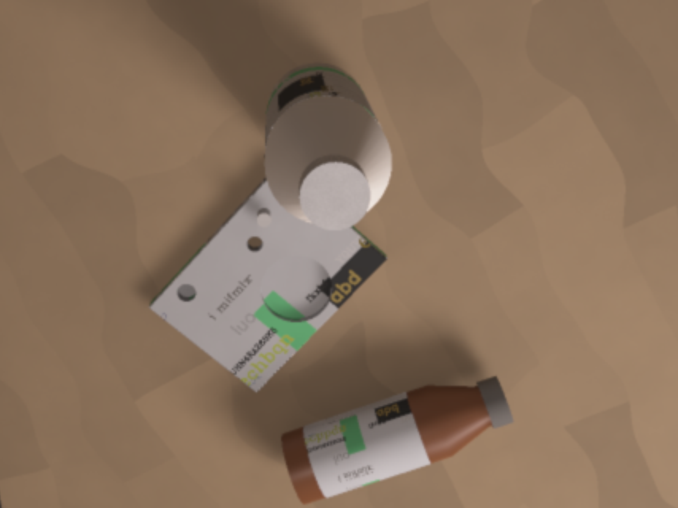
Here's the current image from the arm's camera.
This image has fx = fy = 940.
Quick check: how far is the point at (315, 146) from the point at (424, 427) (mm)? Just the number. 235
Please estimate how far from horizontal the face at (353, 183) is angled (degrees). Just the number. 0
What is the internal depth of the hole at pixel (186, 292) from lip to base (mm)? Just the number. 7
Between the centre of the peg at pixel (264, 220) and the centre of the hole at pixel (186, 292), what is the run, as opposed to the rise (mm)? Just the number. 70
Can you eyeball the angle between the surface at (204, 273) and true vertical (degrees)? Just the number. 90
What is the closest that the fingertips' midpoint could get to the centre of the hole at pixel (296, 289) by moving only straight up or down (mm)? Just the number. 166
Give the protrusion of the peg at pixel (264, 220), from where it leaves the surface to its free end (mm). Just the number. 11
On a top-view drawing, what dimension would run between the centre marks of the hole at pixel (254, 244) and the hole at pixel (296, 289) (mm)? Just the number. 39
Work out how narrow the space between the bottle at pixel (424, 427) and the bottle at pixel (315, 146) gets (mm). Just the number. 154
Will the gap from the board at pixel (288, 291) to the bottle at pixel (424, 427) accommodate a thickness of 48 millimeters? no
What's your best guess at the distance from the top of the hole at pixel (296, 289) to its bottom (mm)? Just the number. 6
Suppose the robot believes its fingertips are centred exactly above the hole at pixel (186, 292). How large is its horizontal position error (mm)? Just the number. 180
